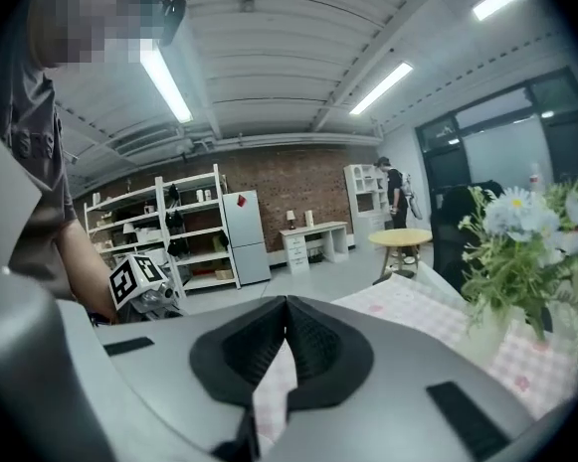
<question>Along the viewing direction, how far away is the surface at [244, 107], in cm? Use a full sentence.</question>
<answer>From where the picture was taken, the surface at [244, 107] is about 193.5 centimeters away.</answer>
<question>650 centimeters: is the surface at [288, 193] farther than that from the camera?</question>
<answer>No.</answer>
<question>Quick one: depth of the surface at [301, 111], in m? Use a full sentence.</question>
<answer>The surface at [301, 111] lies at roughly 2.283 meters from the camera.</answer>
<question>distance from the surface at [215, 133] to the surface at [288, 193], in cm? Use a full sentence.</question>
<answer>The segment joining the surface at [215, 133] and the surface at [288, 193] has a length of 176.1 centimeters.</answer>
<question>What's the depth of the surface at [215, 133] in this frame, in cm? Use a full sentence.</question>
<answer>From the lens, the surface at [215, 133] is about 217.4 centimeters away.</answer>
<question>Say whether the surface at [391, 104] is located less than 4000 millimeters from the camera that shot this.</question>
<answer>Yes.</answer>
